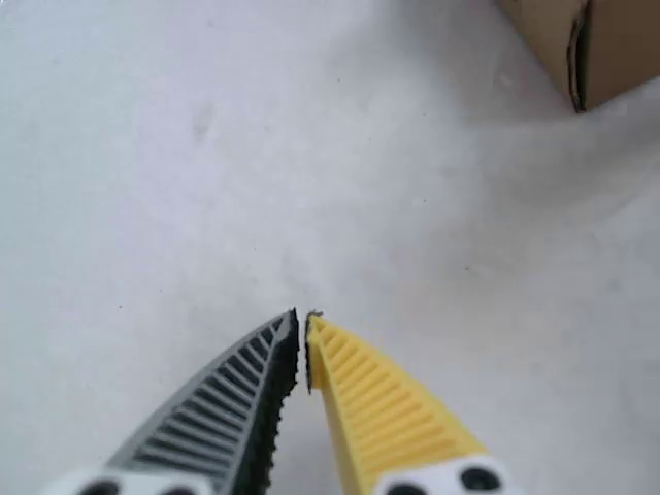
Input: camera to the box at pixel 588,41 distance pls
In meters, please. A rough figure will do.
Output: Approximately 0.14 meters.
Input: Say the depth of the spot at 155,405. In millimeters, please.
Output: Maybe 210 millimeters.
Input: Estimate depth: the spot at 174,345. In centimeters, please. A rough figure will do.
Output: It's roughly 22 centimeters from the lens.
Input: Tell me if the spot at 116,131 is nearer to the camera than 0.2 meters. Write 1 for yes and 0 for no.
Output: 0
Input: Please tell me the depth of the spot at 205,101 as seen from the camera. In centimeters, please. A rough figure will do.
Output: 27 centimeters, roughly.
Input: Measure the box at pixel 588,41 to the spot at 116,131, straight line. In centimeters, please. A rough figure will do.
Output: My estimate is 27 centimeters.
